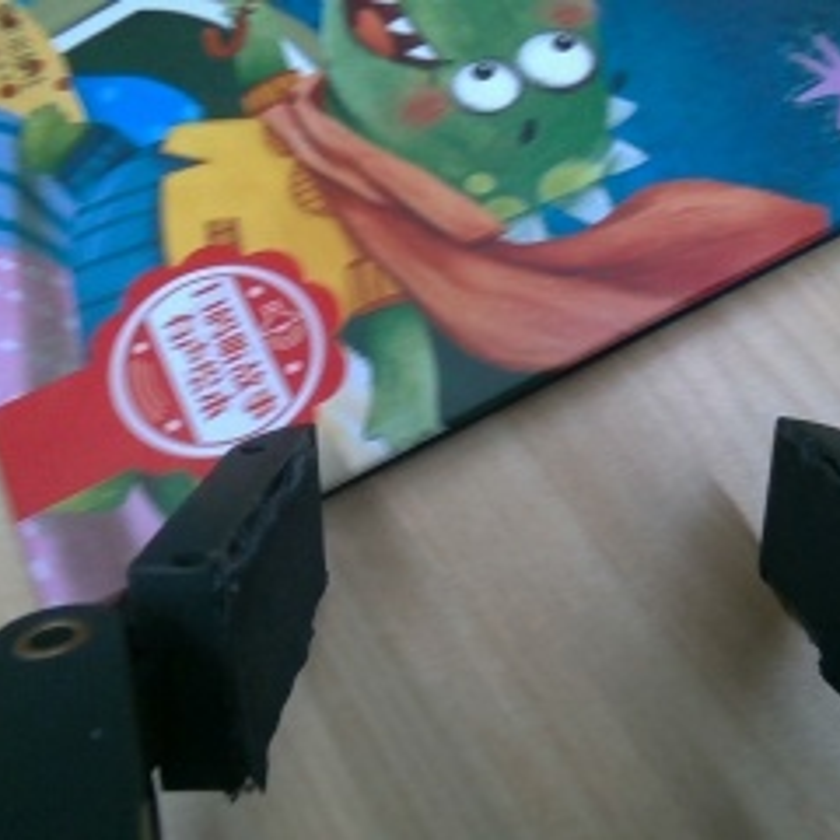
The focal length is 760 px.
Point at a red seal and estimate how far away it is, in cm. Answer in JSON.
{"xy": [215, 369], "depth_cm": 11.1}
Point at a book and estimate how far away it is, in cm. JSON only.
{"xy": [295, 211], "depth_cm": 12.1}
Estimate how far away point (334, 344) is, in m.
0.112
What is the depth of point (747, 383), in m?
0.117
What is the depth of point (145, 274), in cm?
11.7
